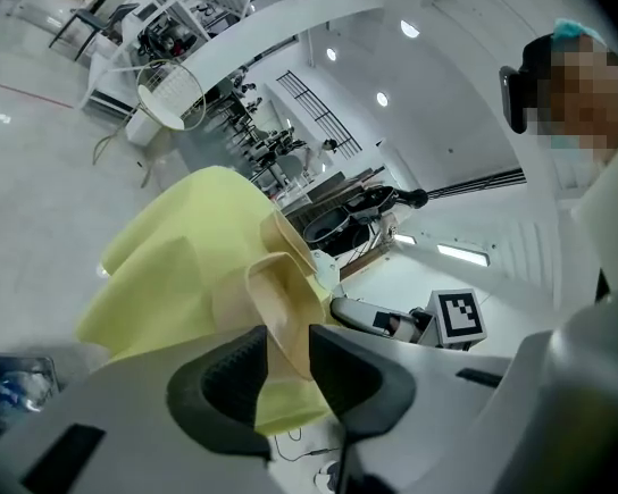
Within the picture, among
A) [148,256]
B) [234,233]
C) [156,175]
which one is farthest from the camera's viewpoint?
[156,175]

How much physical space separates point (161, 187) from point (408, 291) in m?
3.955

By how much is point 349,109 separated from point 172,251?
7871 mm

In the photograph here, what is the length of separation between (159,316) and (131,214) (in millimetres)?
1018

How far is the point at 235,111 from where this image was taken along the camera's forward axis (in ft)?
8.938

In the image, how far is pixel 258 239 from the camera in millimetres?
306

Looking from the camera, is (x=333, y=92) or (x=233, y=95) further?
(x=333, y=92)

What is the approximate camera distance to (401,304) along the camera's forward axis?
290.5cm

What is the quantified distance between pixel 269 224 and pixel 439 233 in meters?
3.830

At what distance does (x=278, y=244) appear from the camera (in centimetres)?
30.9

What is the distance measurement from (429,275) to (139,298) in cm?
396.2

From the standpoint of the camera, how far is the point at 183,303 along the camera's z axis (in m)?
0.149

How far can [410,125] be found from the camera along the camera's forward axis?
463.3 centimetres

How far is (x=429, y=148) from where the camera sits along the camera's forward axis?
461.8cm

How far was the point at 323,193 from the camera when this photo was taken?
273.4 cm

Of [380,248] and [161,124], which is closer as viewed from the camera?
[161,124]

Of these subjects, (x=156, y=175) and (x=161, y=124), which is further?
(x=156, y=175)

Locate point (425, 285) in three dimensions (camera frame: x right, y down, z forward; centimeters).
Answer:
(220.8, 72.6, 292.3)

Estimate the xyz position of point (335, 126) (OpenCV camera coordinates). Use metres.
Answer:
(1.118, -4.624, 5.783)

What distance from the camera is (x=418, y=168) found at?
559.8cm

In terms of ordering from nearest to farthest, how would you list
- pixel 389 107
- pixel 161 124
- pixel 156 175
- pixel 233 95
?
pixel 161 124
pixel 156 175
pixel 233 95
pixel 389 107

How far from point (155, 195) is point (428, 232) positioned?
444.1 cm

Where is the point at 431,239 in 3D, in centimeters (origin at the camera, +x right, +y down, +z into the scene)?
(271.1, -16.6, 342.8)
